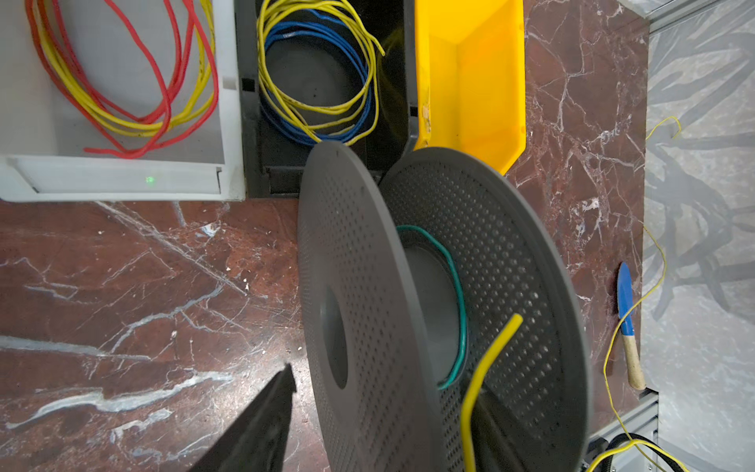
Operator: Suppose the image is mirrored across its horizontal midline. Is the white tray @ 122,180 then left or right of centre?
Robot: Left.
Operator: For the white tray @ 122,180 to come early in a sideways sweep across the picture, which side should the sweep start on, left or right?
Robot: Left.
